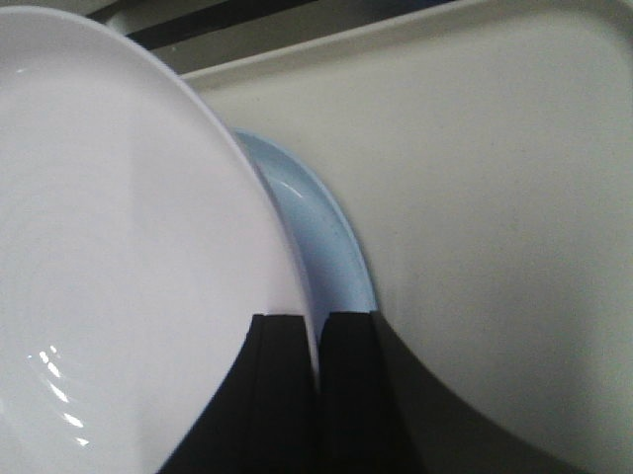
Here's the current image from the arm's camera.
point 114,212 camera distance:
15.2 centimetres
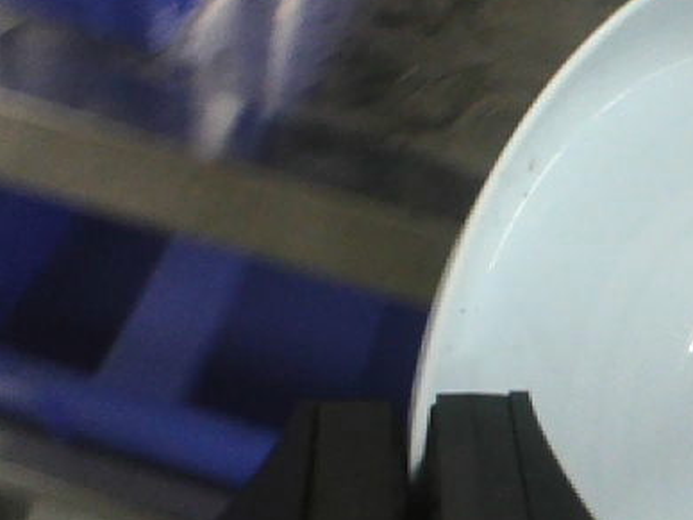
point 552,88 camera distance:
13.0 centimetres
